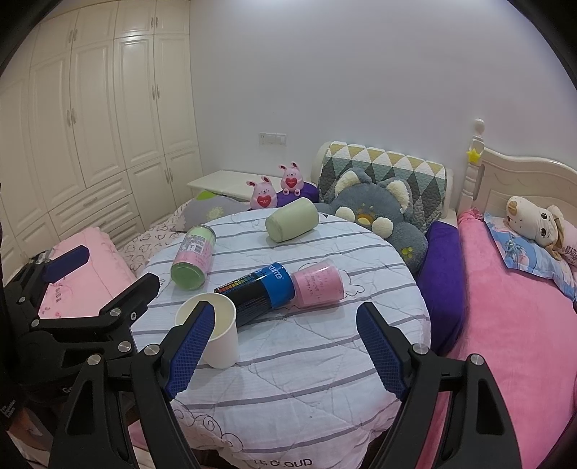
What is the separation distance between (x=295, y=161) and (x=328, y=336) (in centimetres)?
133.6

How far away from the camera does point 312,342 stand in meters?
0.28

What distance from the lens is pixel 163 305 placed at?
334 mm

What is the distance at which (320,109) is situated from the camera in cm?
112.0

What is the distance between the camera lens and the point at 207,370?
0.801 feet

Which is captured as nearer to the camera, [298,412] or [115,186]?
[298,412]

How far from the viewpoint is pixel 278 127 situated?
1349mm

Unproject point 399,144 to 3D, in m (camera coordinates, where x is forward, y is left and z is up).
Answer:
(0.971, -0.601, 0.543)

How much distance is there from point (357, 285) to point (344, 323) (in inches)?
3.36

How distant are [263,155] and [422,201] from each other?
1.15m

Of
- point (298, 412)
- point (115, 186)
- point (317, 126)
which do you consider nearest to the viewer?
point (298, 412)

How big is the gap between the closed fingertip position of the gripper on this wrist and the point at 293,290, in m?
0.19

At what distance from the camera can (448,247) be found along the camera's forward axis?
653 mm

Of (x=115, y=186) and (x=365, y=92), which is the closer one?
(x=365, y=92)

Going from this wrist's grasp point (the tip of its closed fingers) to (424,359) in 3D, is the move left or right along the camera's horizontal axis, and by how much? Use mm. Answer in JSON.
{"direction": "right", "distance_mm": 53}

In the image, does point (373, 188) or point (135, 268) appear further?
point (135, 268)

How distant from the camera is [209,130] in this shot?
1718 millimetres

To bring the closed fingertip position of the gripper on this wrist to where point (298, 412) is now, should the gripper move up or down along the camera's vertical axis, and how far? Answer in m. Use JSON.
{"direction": "down", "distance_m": 0.149}

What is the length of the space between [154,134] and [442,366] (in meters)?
2.10

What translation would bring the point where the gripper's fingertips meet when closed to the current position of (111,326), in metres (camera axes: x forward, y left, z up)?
(-0.048, 0.089, -0.004)

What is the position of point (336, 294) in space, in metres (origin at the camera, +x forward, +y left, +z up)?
(0.310, -0.074, -0.068)

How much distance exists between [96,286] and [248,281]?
0.74 meters

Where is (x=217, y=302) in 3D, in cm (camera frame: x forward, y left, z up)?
(25.0, 7.9, -6.6)

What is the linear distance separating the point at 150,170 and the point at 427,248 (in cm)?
201.9

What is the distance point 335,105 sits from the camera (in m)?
1.05

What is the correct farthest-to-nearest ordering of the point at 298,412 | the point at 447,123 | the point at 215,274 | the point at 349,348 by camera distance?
the point at 447,123 → the point at 215,274 → the point at 349,348 → the point at 298,412

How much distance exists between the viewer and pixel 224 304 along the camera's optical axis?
0.25 meters
